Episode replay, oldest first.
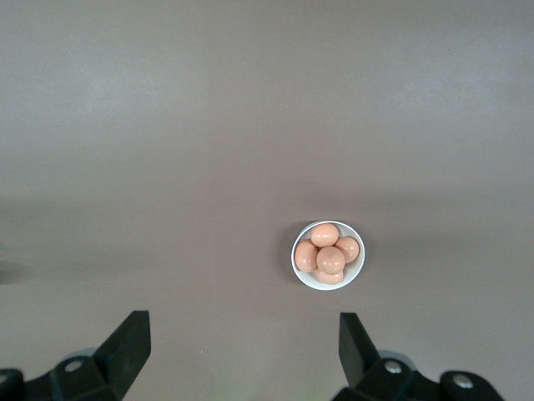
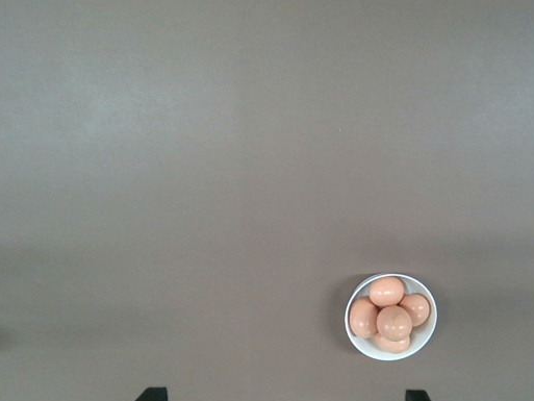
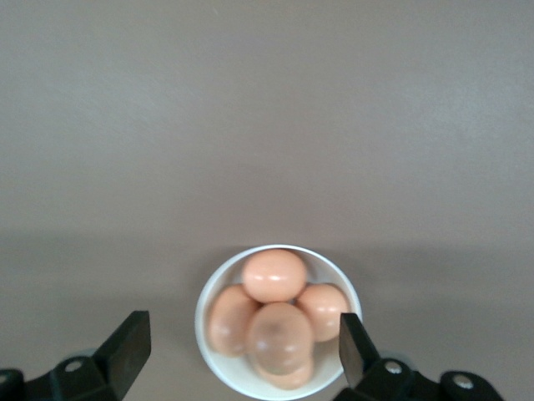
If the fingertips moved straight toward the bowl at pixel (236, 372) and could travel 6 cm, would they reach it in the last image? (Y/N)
N
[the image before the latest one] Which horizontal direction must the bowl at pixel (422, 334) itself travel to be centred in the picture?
left
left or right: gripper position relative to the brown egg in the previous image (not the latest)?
left
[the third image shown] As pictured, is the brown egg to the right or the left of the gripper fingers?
right
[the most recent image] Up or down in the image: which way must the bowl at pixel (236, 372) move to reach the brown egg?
up
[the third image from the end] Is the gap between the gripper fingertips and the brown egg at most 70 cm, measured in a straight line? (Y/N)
Y
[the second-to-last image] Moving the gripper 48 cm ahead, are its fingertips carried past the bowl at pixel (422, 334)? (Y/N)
Y
